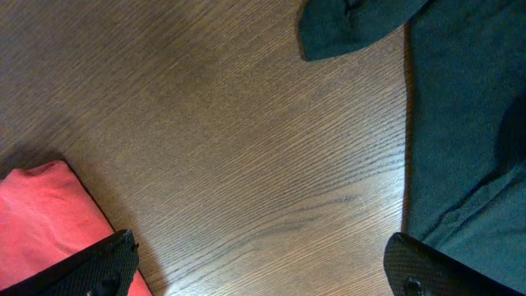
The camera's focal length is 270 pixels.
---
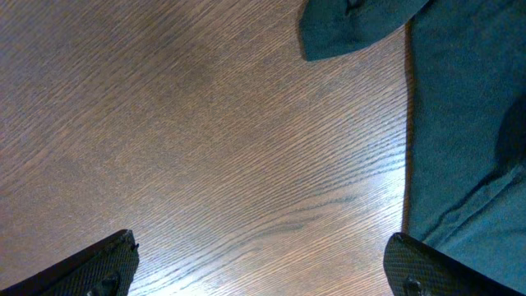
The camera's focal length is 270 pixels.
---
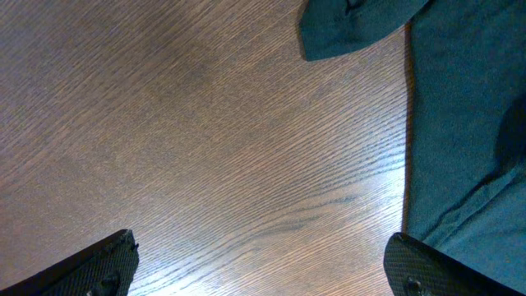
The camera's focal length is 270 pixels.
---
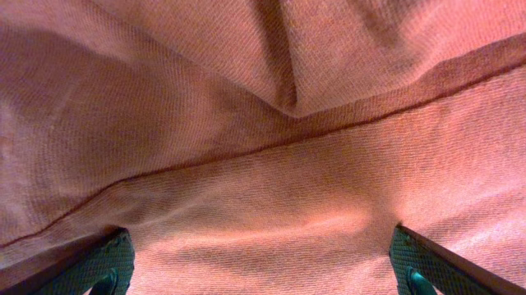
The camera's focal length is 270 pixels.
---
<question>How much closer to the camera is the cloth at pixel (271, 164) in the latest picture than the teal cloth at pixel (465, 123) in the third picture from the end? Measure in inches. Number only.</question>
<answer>4.3</answer>
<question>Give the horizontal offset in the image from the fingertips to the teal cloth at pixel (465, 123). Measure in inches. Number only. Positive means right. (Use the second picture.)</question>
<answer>5.9</answer>
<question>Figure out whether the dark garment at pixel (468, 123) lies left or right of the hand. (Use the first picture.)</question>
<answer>right</answer>
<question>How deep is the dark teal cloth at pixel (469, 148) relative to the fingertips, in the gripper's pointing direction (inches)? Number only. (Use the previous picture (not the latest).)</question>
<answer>4.4</answer>
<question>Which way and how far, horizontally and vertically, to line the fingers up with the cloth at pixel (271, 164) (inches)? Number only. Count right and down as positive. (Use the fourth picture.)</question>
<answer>[0.1, -1.2]</answer>
